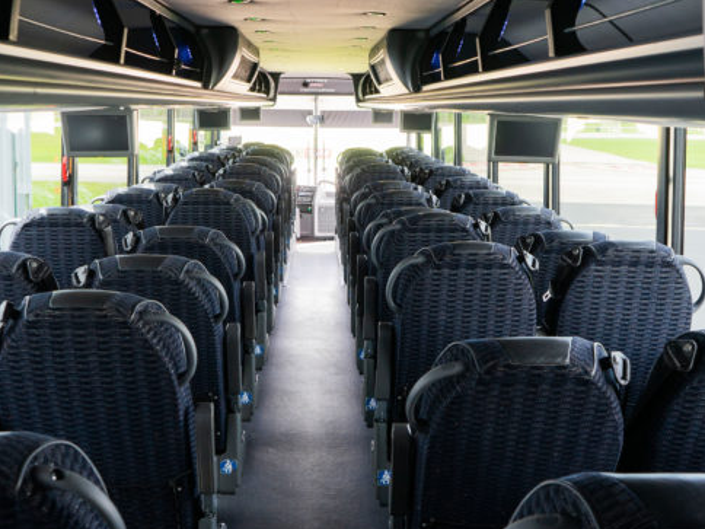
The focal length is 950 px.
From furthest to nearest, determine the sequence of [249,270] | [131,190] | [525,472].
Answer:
[131,190]
[249,270]
[525,472]

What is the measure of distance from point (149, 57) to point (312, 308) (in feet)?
13.1

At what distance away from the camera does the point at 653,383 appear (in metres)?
2.87

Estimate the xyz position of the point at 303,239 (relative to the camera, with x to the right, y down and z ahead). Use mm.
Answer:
(-910, -460, 17697)

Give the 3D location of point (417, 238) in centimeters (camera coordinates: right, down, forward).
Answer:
(37, -15, 544)

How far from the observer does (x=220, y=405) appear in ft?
14.6

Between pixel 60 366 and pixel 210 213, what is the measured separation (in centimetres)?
404

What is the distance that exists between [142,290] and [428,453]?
5.27 ft

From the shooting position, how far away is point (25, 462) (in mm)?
1599

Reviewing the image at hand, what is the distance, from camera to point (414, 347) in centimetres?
415

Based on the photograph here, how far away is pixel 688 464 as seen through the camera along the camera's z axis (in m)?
2.84

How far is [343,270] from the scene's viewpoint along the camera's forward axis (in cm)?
1286

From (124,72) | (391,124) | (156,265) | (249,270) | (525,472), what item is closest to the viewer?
(525,472)

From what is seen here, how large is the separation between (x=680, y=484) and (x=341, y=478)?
4141mm

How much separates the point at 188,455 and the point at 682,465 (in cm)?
154

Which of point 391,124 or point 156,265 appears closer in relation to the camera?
point 156,265

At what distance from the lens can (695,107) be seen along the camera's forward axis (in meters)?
2.22

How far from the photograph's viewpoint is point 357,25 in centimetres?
876

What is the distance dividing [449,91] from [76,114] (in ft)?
18.5

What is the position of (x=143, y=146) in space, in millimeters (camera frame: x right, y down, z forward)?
(-3418, -1929, 15462)

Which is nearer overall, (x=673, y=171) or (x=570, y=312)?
(x=570, y=312)

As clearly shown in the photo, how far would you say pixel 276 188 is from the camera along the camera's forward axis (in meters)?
11.2

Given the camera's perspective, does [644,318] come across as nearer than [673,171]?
Yes
